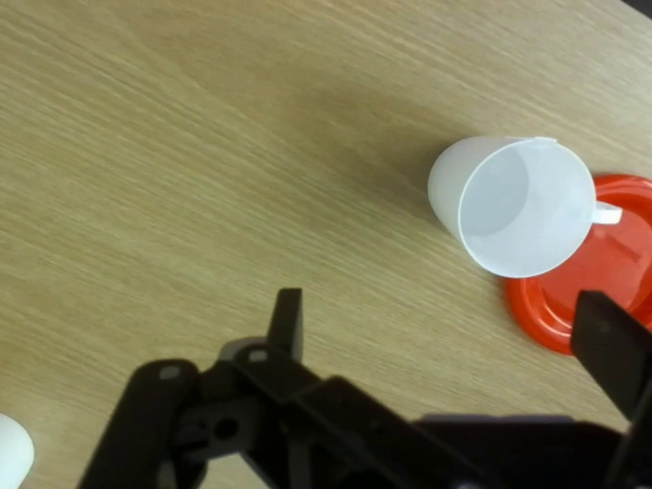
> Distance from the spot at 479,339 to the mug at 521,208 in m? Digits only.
0.106
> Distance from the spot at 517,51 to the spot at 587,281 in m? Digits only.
0.169
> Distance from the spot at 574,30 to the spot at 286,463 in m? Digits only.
0.324
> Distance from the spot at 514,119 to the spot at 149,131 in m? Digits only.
0.238
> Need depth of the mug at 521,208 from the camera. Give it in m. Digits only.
0.331
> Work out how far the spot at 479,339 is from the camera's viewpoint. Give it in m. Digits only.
0.371
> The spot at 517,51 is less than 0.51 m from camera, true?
Yes
